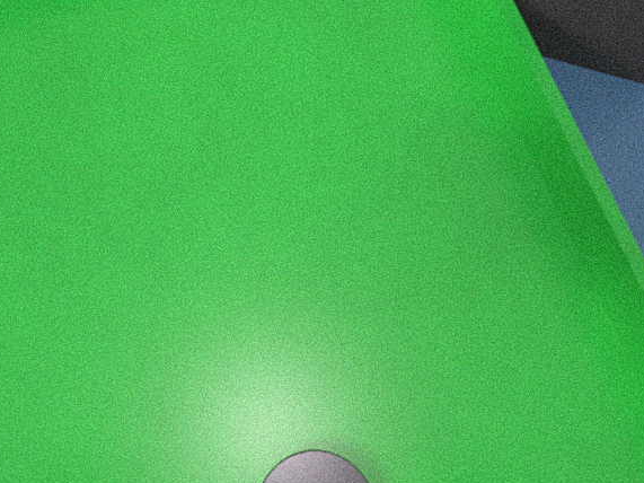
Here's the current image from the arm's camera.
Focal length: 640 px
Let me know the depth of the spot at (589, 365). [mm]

130

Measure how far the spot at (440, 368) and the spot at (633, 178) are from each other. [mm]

60

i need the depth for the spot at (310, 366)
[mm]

125

